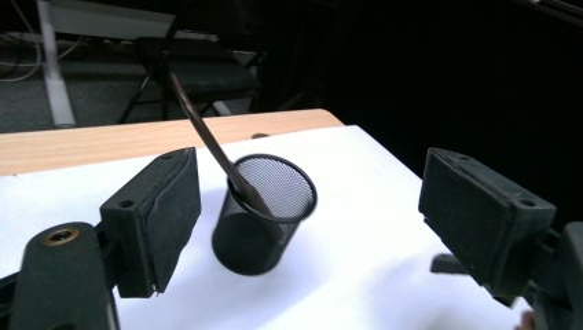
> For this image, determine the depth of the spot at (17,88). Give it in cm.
The camera sees the spot at (17,88) at a depth of 130.2 cm.
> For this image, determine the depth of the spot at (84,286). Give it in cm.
The camera sees the spot at (84,286) at a depth of 5.2 cm.
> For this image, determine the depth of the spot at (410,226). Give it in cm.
The camera sees the spot at (410,226) at a depth of 47.6 cm.
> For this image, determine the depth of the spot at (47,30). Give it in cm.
The camera sees the spot at (47,30) at a depth of 120.5 cm.
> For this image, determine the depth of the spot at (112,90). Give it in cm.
The camera sees the spot at (112,90) at a depth of 150.6 cm.
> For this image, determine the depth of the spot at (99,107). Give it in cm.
The camera sees the spot at (99,107) at a depth of 137.6 cm.
